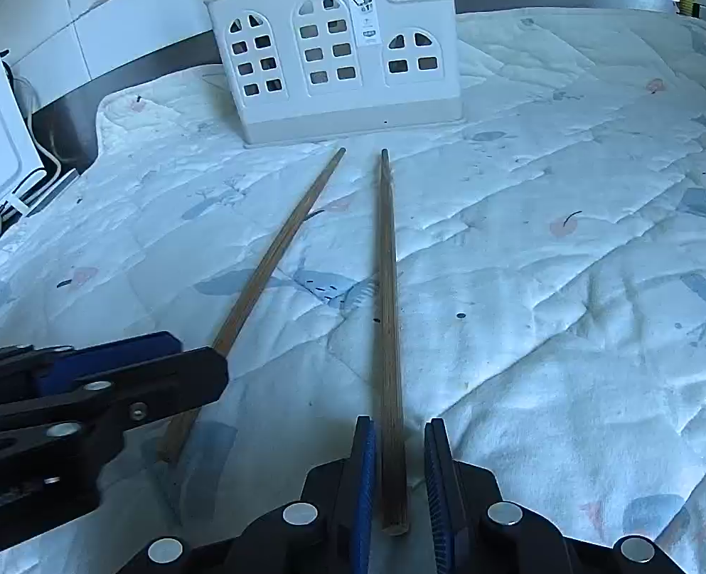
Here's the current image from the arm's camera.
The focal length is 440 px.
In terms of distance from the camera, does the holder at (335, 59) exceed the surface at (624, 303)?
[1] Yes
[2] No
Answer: 1
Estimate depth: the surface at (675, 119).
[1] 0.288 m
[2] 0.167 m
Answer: 1
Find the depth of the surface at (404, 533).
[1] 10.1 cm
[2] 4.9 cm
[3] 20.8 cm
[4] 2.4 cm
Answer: 1
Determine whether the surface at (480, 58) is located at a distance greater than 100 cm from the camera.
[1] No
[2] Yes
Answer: 1
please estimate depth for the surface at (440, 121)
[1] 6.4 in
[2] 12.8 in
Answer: 2
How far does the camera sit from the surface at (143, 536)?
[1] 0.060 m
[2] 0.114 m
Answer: 2
